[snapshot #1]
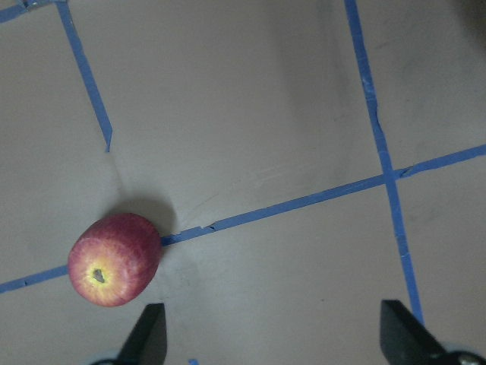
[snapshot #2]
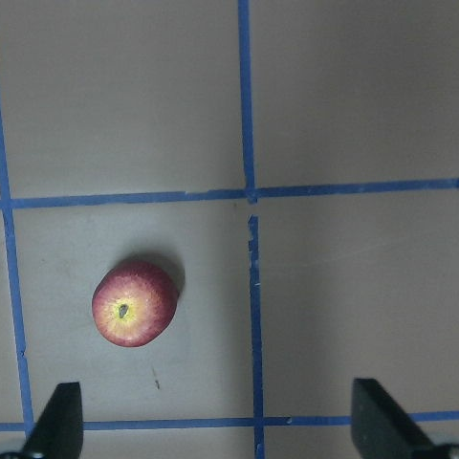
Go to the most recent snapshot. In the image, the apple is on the left.
